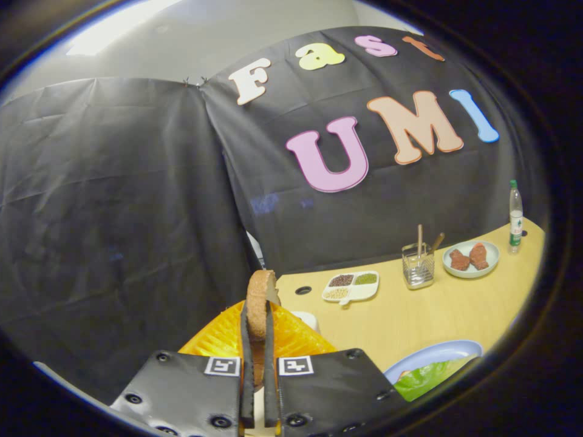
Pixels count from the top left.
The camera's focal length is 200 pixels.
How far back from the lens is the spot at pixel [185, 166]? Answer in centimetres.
The depth is 74.4 centimetres.
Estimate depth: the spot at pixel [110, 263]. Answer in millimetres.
Roughly 400 millimetres from the viewpoint.
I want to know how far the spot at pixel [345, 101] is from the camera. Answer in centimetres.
69.5 centimetres from the camera.
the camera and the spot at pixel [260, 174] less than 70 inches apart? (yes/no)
Yes
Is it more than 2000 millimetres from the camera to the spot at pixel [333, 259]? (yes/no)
No
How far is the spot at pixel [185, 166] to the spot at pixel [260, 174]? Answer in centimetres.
Estimated: 34.5 centimetres.
